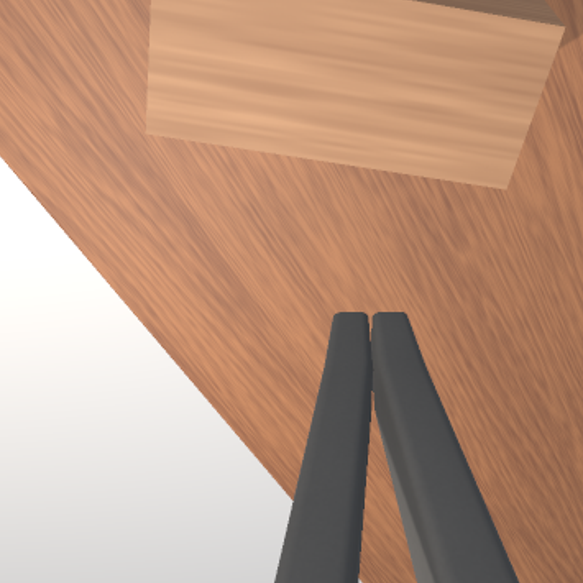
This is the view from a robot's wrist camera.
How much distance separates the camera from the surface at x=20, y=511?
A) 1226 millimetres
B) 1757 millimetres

B

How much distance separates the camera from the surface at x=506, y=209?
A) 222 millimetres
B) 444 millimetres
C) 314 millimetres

C

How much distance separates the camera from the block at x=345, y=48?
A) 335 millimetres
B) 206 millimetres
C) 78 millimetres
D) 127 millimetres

B

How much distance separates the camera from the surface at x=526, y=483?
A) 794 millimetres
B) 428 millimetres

B

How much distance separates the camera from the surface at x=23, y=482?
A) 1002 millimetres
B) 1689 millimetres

B

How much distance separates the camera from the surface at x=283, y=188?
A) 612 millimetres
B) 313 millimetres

B

